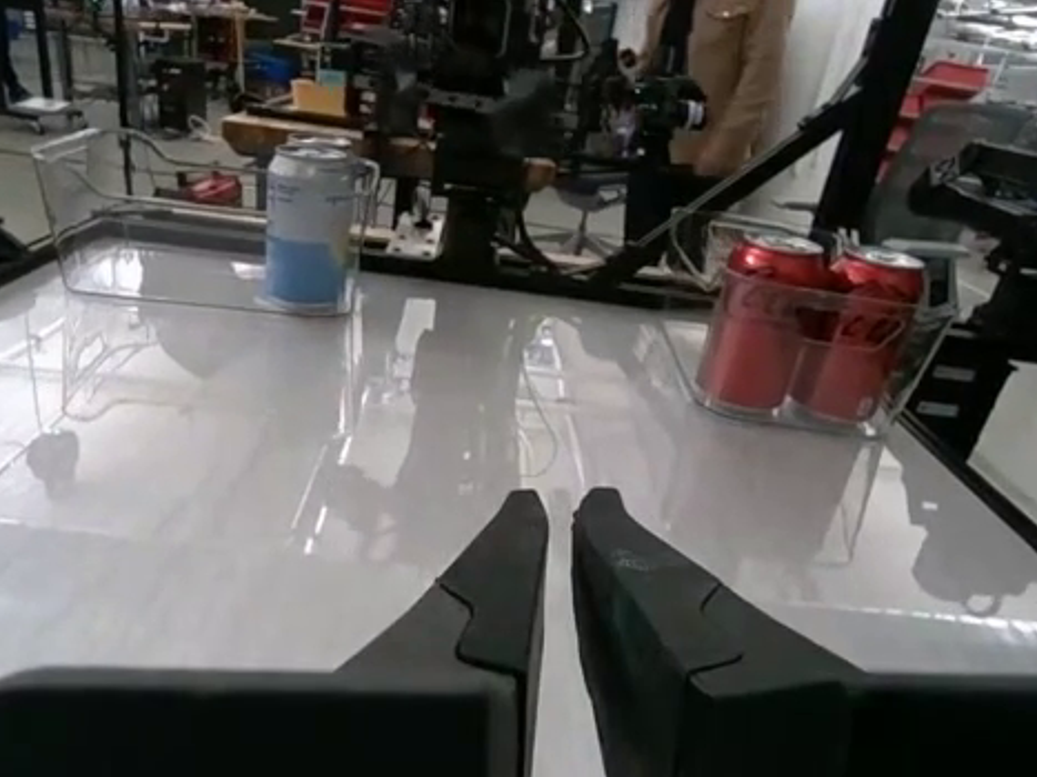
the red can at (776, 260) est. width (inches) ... 2
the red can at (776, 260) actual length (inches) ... 5
